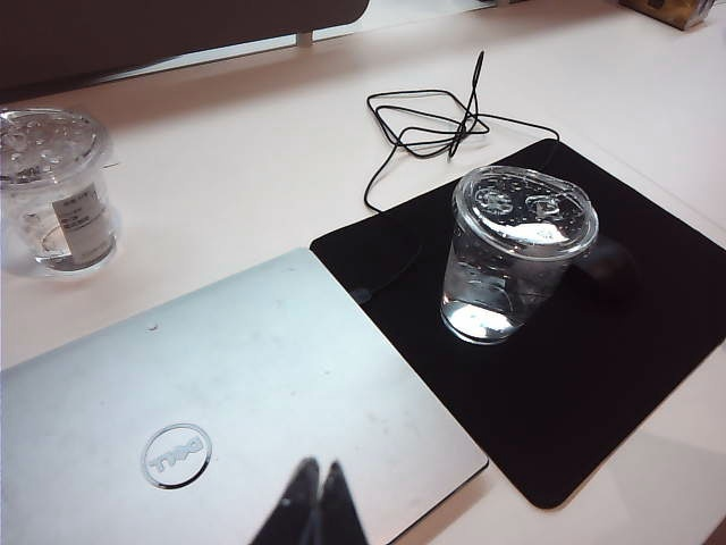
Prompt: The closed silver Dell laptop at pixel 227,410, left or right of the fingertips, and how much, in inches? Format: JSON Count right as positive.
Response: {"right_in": -3.5}

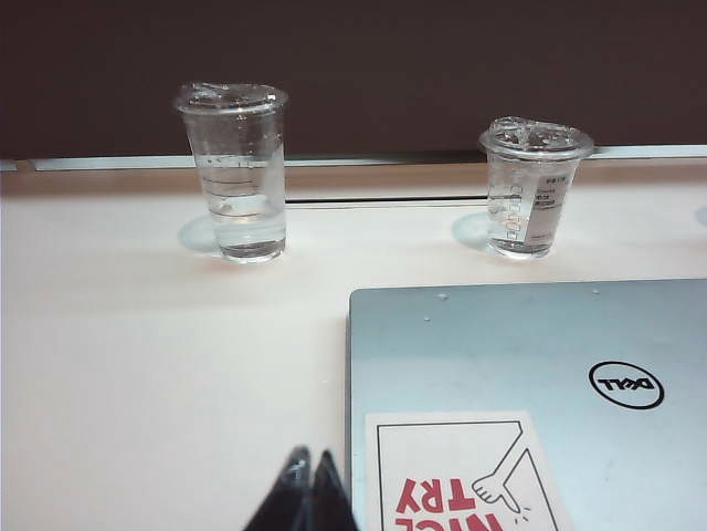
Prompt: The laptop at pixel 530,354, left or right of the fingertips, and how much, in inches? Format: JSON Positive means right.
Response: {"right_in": 4.5}

